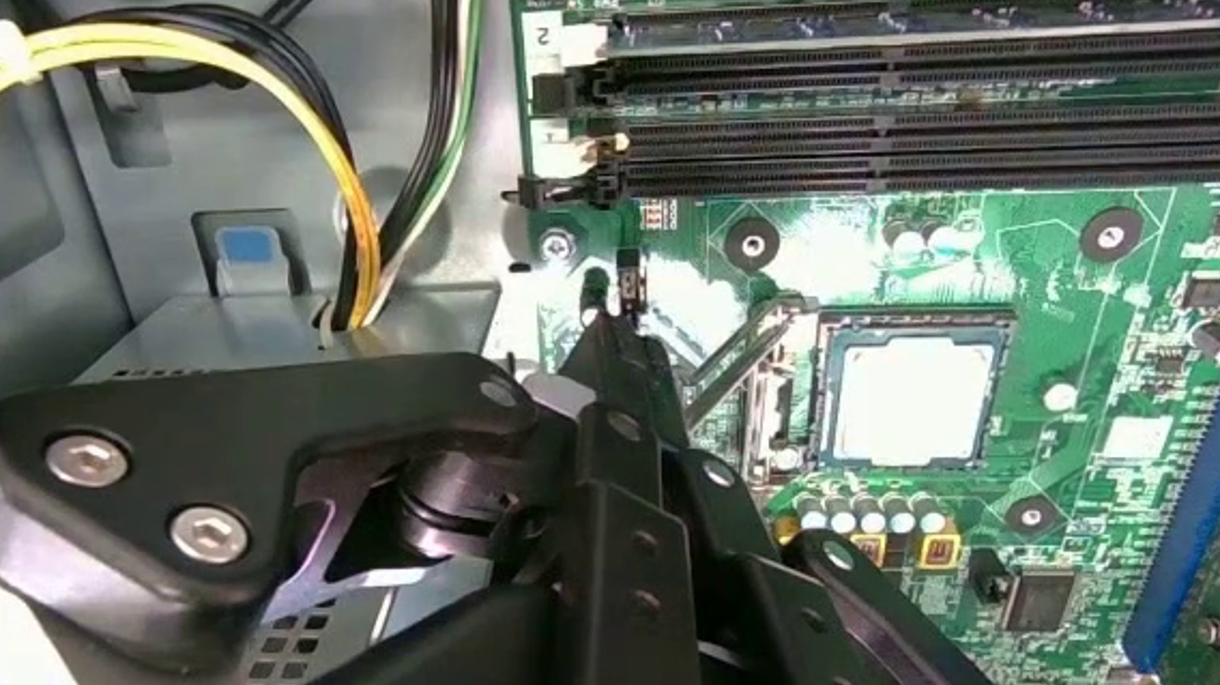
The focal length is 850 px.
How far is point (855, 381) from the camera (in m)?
0.197
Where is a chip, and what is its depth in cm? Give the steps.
Location: (1038, 604)
Edge pixels: (1008, 602), (1068, 602)
Size in pixels = 1068 - 1008 = 60 px
Physical size: about 1.6 cm
Distance from the camera = focal length * physical size / size in pixels = 850 * 1.6 / 60 = 22.7 cm
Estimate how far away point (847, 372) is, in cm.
19.6
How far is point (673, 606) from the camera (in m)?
0.085
